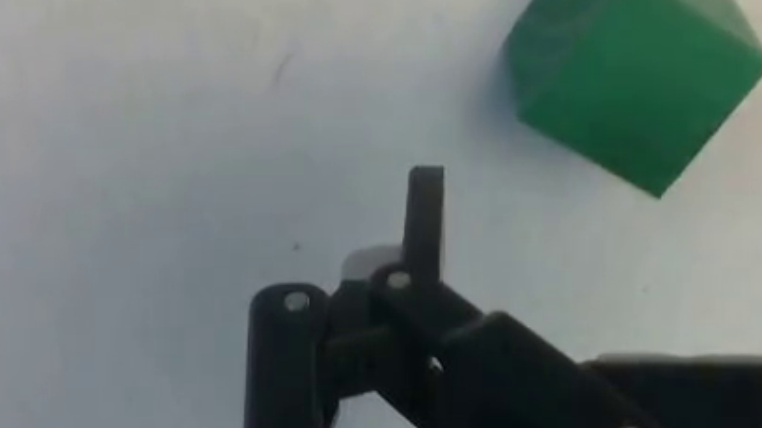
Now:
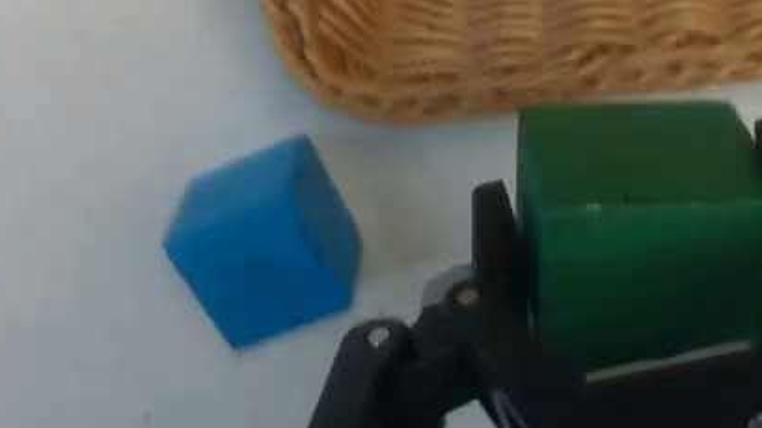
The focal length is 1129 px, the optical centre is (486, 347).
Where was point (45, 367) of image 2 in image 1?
out of view
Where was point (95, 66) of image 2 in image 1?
out of view
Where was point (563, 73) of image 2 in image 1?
out of view
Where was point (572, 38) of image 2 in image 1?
out of view
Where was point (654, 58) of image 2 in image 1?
out of view
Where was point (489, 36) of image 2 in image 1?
out of view
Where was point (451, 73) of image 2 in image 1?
out of view
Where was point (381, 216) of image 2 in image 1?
out of view
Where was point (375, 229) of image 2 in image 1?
out of view
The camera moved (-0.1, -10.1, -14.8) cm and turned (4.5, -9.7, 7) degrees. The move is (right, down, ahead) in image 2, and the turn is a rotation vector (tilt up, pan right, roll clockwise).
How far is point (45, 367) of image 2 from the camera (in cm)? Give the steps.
In image 1: out of view, so can't triangulate
Depth by eye: about 47.1 cm
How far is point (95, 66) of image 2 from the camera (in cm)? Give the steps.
In image 1: out of view, so can't triangulate
Depth by eye: about 40.0 cm
